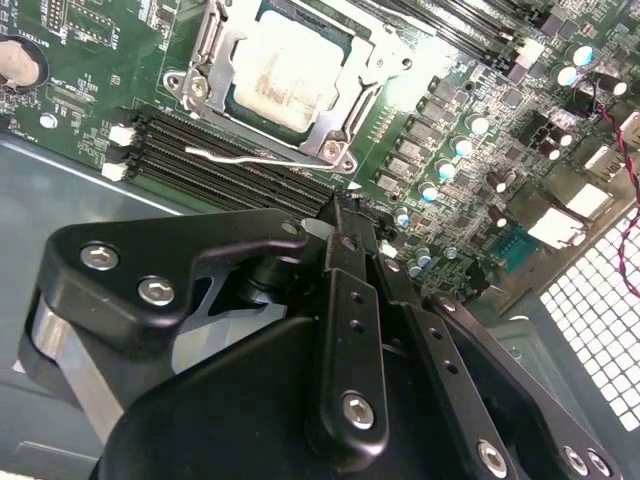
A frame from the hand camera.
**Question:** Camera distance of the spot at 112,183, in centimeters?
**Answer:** Around 21.1 centimeters.

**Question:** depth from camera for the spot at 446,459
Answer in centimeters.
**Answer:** Around 6.5 centimeters.

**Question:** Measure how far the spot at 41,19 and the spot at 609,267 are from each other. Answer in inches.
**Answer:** Around 10.9 inches.

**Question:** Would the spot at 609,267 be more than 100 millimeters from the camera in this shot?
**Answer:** Yes.

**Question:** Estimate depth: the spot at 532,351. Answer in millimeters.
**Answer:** Around 187 millimeters.

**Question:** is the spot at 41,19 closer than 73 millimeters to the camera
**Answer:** No.

